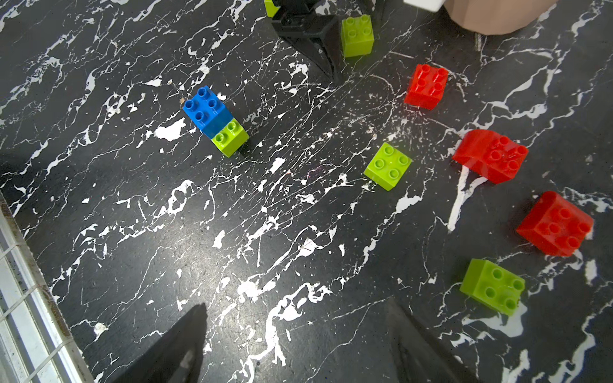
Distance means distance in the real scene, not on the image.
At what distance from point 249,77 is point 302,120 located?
8.9 centimetres

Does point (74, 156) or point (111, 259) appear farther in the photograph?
point (74, 156)

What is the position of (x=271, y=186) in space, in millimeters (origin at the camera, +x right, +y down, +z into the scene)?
(-30, -8, 239)

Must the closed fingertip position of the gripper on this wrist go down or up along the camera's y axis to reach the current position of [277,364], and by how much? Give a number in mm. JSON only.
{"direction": "down", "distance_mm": 101}

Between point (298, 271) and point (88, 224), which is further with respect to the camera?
point (88, 224)

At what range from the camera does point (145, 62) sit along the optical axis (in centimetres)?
29.2

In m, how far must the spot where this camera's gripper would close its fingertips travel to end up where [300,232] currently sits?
0.132

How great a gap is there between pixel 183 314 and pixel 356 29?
0.344 m

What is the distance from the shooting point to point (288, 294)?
0.216 meters

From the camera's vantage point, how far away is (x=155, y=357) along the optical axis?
0.066 m

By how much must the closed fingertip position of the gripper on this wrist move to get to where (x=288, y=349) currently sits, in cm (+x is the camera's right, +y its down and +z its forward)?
(-0.9, 8.8, 11.2)

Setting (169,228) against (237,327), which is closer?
(237,327)

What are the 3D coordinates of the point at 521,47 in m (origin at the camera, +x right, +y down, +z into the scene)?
(0.248, -0.152, 0.237)

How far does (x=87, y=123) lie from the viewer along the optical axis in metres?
0.283

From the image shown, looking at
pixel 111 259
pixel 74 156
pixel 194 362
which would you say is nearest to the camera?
pixel 194 362

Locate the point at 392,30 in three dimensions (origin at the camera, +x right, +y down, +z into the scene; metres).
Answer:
(0.114, -0.184, 0.259)

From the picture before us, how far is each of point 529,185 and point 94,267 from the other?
1.539 ft

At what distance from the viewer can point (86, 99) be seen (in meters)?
0.291

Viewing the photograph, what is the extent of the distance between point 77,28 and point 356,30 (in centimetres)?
40.3

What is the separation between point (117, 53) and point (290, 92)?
256 mm

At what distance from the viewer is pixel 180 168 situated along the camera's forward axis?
256mm

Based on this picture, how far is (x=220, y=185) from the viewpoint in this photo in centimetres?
24.6

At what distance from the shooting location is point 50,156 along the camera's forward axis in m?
0.280

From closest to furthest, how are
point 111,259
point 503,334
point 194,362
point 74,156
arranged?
point 194,362 → point 503,334 → point 111,259 → point 74,156

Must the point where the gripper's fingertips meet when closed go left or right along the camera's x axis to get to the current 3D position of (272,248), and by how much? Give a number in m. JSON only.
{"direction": "left", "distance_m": 0.027}

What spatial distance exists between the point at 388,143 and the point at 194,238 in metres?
0.233

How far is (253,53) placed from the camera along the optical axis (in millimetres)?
275
